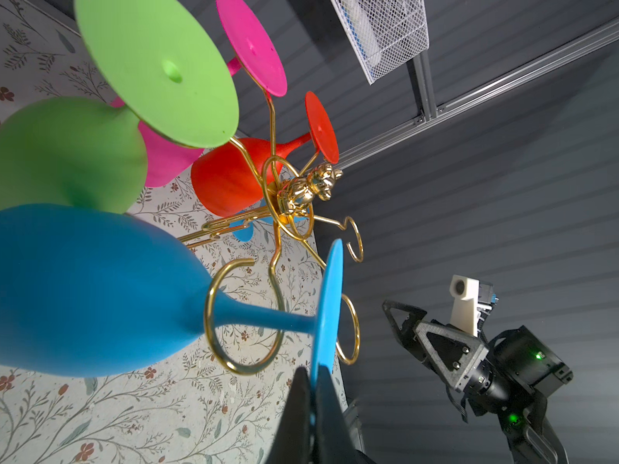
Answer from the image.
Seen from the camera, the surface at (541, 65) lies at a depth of 674 mm.
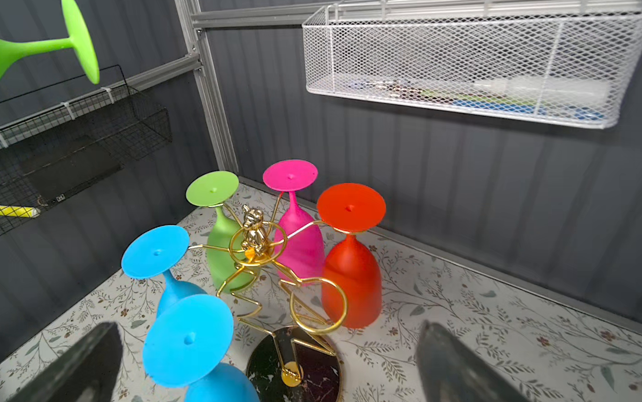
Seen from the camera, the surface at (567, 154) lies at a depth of 524 mm.
